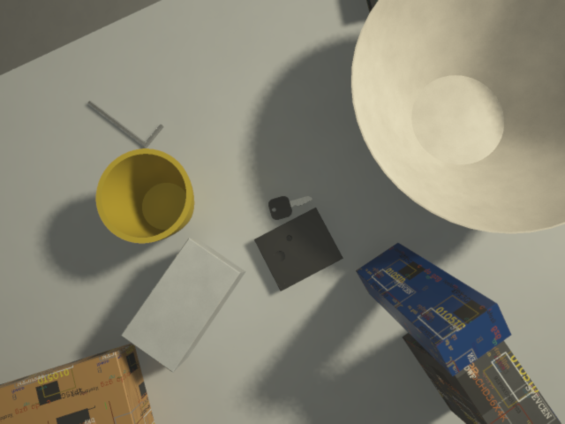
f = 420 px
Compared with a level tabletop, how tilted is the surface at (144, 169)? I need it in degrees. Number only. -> 80
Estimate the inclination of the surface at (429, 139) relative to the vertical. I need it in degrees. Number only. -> 90
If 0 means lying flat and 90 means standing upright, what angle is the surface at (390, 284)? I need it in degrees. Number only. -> 66
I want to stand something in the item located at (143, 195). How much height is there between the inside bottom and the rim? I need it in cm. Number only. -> 7
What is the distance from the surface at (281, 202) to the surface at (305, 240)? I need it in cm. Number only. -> 5
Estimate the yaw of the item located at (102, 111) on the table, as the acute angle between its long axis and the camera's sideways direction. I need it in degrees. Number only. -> 37
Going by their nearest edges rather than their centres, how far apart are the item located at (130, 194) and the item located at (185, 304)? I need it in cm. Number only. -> 1
